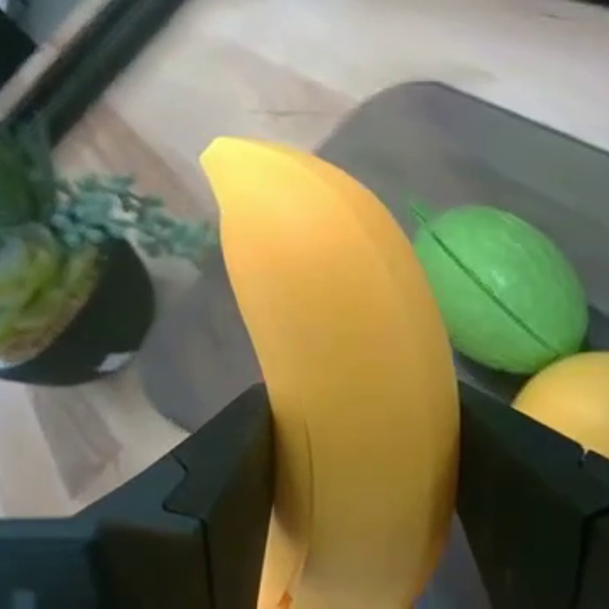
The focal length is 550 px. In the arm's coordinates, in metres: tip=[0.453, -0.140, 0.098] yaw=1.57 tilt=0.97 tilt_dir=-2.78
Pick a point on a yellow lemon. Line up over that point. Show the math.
Yellow lemon: at (608, 415)
Spot straight below the gripper: (359, 401)
Error right in the image ≈ 0.046 m
Error up in the image ≈ 0.011 m (measured parallel to the ground, though from here the point appears below the landing spot)
Image right, in the arm's axes = (cos(yaw), sin(yaw)) = (cos(1.57), sin(1.57)) = (0.001, 1.000)
Image up, in the arm's axes = (-sin(yaw), cos(yaw)) = (-1.000, 0.001)
Move = error right × image right + error up × image up = 0.046 × (0.001, 1.000) + 0.011 × (-1.000, 0.001) = (-0.011, 0.046) m
Goal = tip + move = (0.453, -0.140) + (-0.011, 0.046) = (0.442, -0.094) m
Distance to move = √((-0.011)² + 0.046²) = 0.047 m
Lined up already (within 0.02 m)? 0.047 ≥ 0.02, so no
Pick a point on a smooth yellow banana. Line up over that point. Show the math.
Smooth yellow banana: at (345, 406)
Spot straight below the gripper: (359, 401)
Error right in the image ≈ 0.007 m (measured parallel to the ground, though from here the point appears left of the landing spot)
Error up in the image ≈ -0.009 m
Image right, in the arm's axes = (cos(yaw), sin(yaw)) = (cos(1.57), sin(1.57)) = (0.001, 1.000)
Image up, in the arm's axes = (-sin(yaw), cos(yaw)) = (-1.000, 0.001)
Move = error right × image right + error up × image up = 0.007 × (0.001, 1.000) + (-0.009) × (-1.000, 0.001) = (0.009, 0.007) m
Goal = tip + move = (0.453, -0.140) + (0.009, 0.007) = (0.462, -0.133) m
Distance to move = √(0.009² + 0.007²) = 0.011 m
Lined up already (within 0.02 m)? 0.011 < 0.02, so yes
